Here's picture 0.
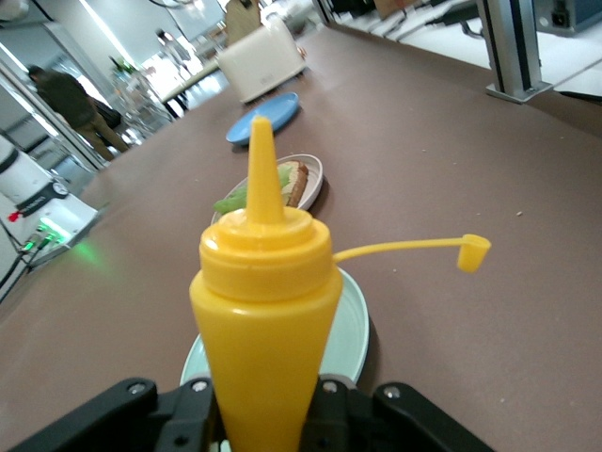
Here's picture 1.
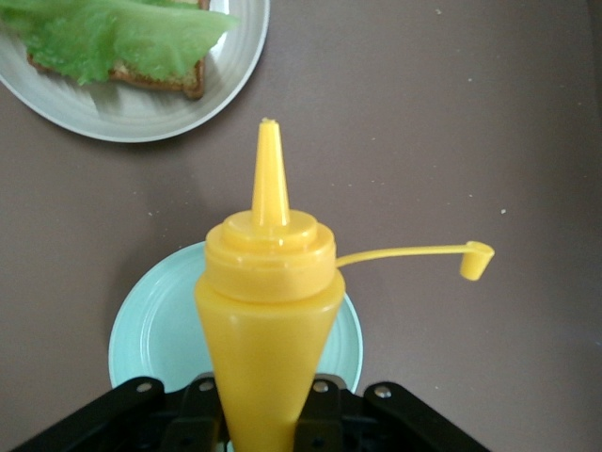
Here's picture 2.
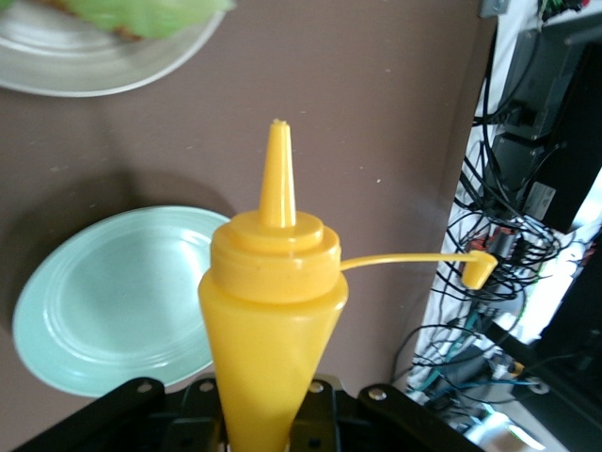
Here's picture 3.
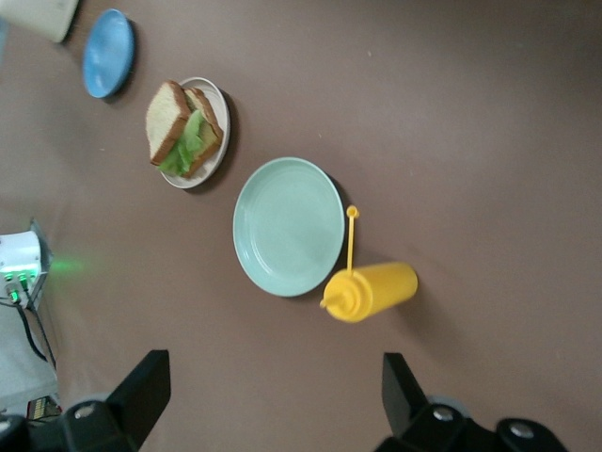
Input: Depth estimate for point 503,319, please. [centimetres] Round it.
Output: 38 centimeters
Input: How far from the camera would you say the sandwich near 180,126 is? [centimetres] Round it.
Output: 60 centimeters
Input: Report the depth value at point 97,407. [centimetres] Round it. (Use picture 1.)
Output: 9 centimeters
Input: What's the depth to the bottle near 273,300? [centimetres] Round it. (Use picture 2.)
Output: 9 centimeters
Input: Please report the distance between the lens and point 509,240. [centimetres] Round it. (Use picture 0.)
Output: 32 centimeters
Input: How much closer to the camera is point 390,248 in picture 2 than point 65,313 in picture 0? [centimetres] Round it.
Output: 17 centimeters
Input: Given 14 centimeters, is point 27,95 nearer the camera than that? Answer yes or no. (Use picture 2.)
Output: no
